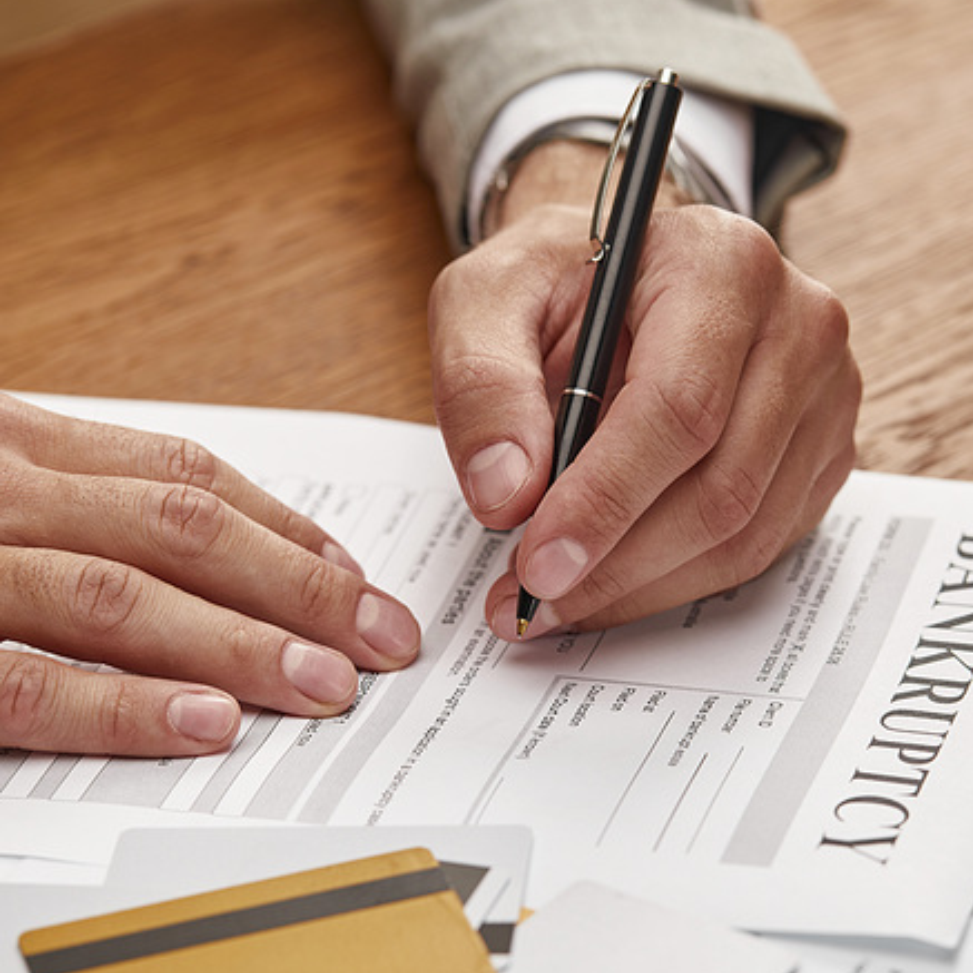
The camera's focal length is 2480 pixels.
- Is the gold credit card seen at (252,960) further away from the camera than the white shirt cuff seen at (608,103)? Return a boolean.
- False
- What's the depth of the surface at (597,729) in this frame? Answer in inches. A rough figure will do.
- 20 inches
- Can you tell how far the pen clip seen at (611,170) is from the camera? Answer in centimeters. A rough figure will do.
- 58 centimeters
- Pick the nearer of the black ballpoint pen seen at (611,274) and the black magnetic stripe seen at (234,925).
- The black magnetic stripe
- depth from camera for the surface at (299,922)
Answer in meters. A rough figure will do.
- 0.47 meters
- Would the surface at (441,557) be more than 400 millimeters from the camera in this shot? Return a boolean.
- True
